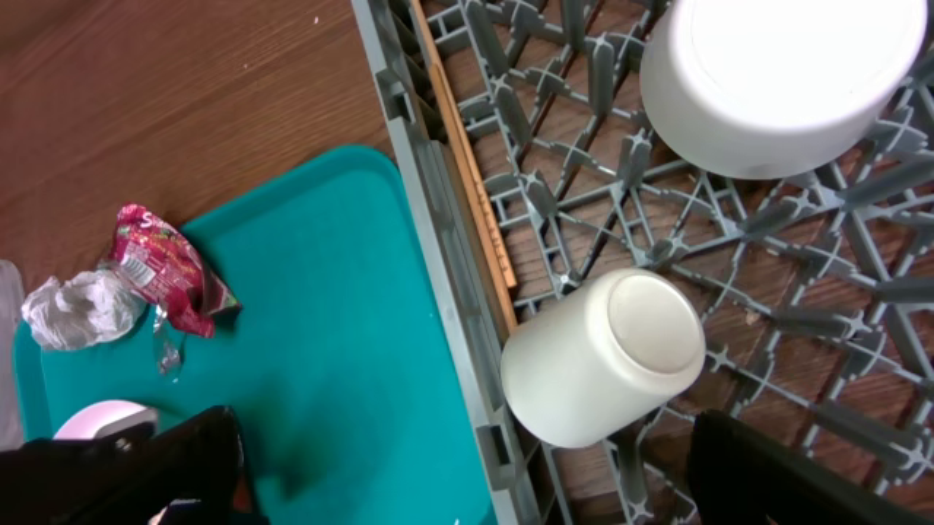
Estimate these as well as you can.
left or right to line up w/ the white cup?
right
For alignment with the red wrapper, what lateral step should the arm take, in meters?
left: 0.244 meters
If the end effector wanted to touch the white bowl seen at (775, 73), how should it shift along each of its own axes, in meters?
right: 0.135 meters, then up: 0.060 meters, then forward: 0.148 meters
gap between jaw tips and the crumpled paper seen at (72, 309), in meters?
0.428 meters
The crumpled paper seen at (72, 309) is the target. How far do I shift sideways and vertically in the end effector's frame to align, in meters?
left: 0.319 meters, then down: 0.124 meters
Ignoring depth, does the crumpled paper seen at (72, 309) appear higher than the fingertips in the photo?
yes
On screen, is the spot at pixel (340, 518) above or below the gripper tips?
below
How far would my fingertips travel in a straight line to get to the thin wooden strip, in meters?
0.236 meters
